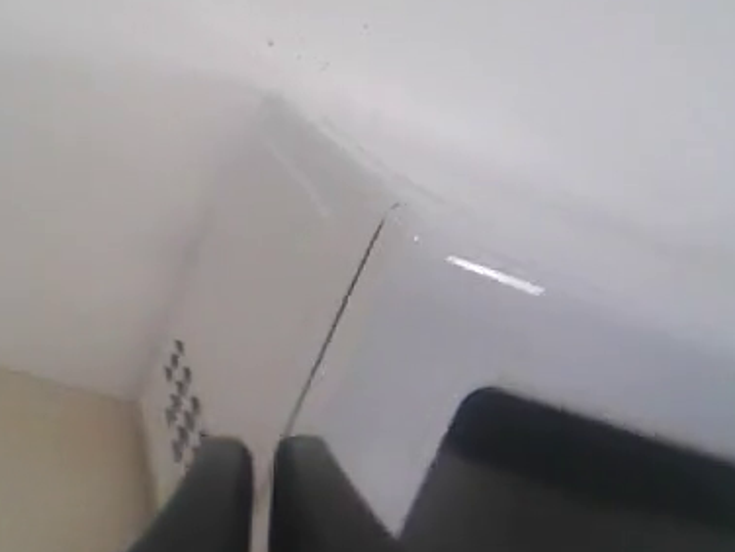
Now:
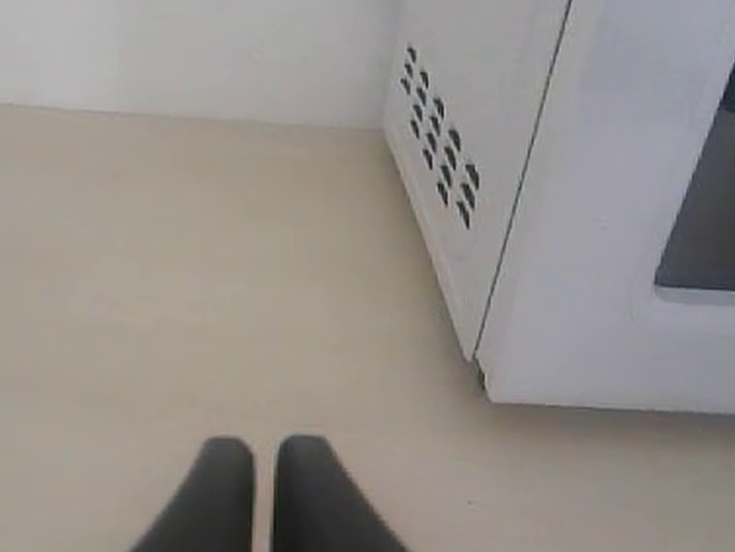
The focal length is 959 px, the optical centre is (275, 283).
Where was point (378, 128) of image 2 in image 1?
[133, 401]
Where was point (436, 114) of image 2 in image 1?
[191, 411]
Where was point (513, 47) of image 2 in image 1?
[269, 377]
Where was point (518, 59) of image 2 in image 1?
[272, 389]
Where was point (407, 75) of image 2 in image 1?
[171, 364]
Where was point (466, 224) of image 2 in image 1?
hidden
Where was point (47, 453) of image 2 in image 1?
out of view
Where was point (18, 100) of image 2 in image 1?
out of view
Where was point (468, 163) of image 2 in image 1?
hidden
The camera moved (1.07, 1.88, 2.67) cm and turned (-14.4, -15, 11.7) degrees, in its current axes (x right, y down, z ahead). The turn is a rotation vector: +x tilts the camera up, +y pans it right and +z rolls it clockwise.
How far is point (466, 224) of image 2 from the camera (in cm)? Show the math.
Same point in image 1: hidden, so can't triangulate
Depth by eye ≈ 45.4 cm
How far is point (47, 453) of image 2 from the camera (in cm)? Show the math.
Same point in image 1: out of view, so can't triangulate
Depth by eye ≈ 39.4 cm
